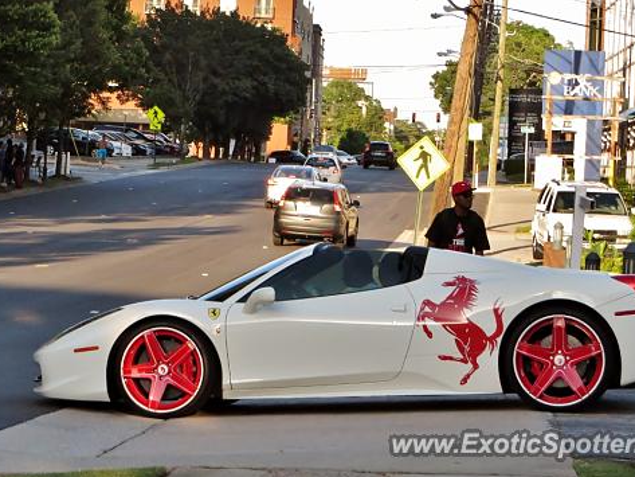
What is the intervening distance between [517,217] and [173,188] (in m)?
15.3

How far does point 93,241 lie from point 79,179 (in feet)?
91.4

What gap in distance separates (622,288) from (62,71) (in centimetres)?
3978

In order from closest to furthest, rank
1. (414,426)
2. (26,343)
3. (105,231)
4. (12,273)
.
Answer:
1. (414,426)
2. (26,343)
3. (12,273)
4. (105,231)

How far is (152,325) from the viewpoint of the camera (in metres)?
9.90

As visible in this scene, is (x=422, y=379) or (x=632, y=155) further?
(x=632, y=155)

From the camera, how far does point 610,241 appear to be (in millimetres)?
29347

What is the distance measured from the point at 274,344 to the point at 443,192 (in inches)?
785

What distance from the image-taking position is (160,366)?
9857mm

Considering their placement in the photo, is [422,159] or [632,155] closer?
[422,159]

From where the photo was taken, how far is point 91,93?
5536 cm

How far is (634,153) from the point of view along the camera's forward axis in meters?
55.7

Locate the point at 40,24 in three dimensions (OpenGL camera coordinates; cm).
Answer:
(-869, 671, -4275)

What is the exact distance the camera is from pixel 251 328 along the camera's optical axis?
387 inches

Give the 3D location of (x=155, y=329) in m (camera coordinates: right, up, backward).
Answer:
(-1.18, -0.66, -9.90)

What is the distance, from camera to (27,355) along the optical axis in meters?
13.4

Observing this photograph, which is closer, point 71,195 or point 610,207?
point 610,207

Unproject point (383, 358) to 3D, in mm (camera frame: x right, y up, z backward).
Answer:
(471, -856, -9802)

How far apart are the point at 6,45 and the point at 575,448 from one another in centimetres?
3614

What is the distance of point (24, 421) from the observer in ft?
32.0

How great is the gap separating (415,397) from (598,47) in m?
67.0

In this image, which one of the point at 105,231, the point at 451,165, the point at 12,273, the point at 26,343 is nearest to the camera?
the point at 26,343

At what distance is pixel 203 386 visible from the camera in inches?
386
